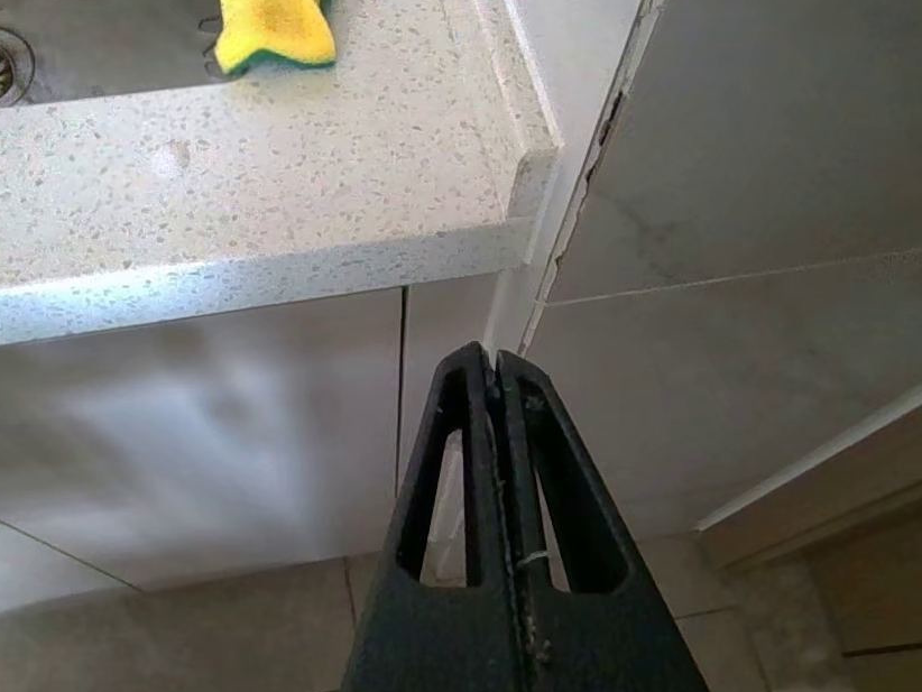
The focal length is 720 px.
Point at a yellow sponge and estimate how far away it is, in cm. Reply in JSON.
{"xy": [287, 36], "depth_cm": 34.2}
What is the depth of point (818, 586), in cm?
119.0
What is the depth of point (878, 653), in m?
1.07
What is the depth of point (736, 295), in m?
0.42
